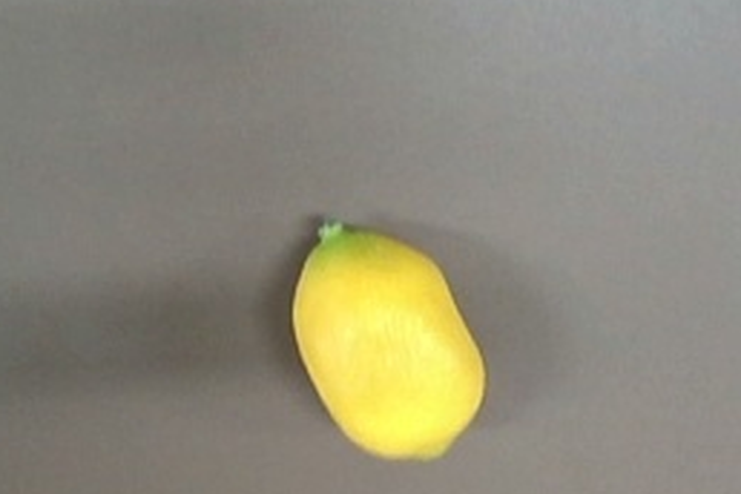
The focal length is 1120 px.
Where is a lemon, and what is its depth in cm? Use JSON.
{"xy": [394, 360], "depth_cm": 37.7}
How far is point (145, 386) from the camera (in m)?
0.44
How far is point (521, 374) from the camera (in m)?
0.45
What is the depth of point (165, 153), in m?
0.41
